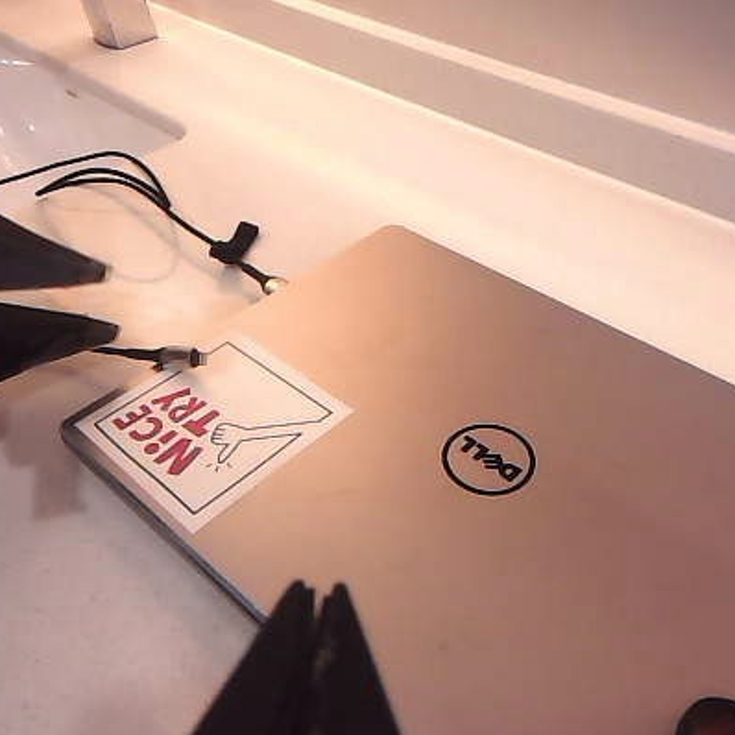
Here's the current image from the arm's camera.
**open gripper how much for the red-lettered white sticker @ (202,433)?**
approximately 89 mm

**camera to the sink basin @ (47,111) distance pls**
approximately 700 mm

